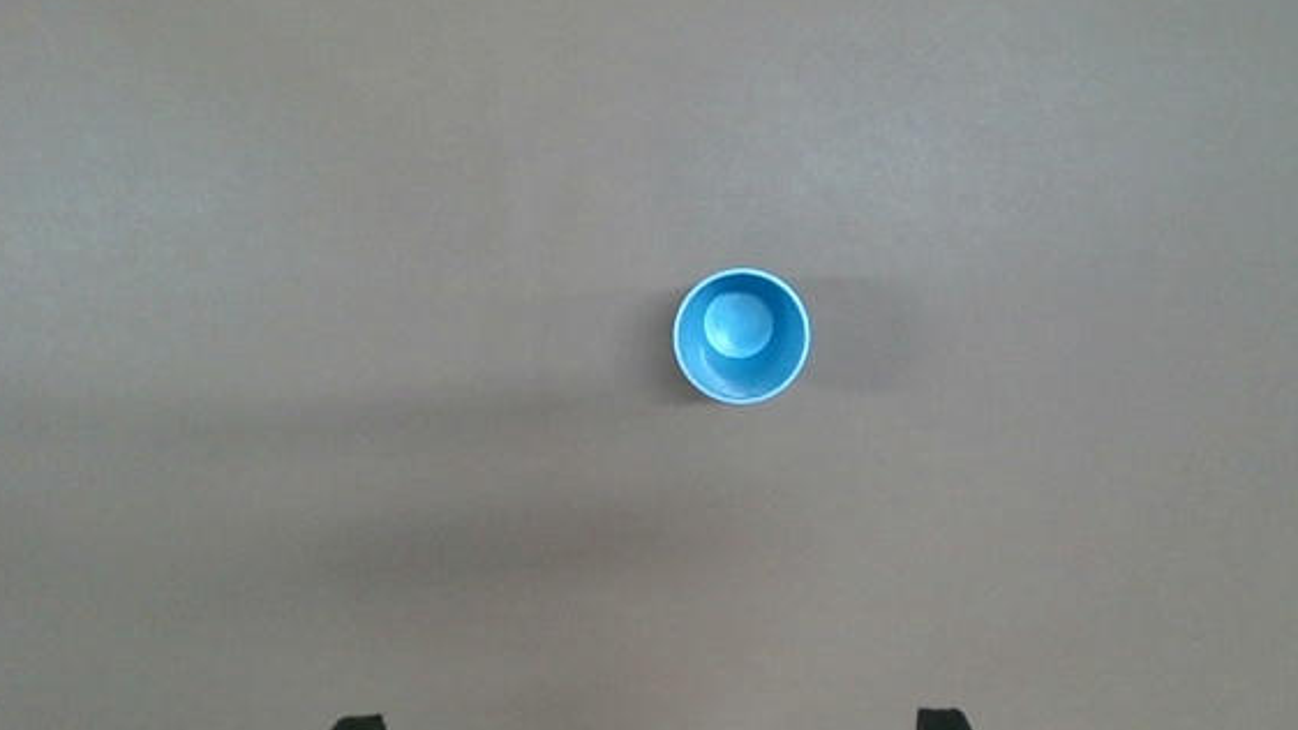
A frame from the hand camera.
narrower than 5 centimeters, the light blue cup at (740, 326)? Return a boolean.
False
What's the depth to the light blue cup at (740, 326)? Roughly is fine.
The light blue cup at (740, 326) sits about 61 centimeters away.
